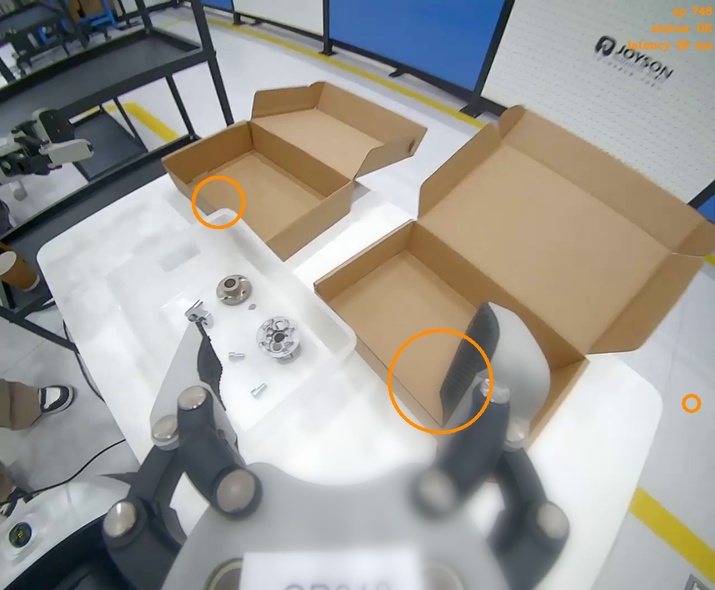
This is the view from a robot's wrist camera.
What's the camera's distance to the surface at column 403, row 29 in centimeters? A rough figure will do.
172 centimeters
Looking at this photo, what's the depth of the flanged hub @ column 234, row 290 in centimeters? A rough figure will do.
42 centimeters
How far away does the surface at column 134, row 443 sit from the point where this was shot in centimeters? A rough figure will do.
33 centimeters
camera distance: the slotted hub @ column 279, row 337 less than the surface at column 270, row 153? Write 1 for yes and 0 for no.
1
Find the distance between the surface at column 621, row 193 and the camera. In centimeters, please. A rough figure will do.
36 centimeters
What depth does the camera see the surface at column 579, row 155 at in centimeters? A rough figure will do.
39 centimeters
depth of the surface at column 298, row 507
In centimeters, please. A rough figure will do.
6 centimeters
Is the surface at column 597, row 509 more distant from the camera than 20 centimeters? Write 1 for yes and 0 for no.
1
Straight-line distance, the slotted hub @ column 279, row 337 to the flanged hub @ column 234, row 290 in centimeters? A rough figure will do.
12 centimeters
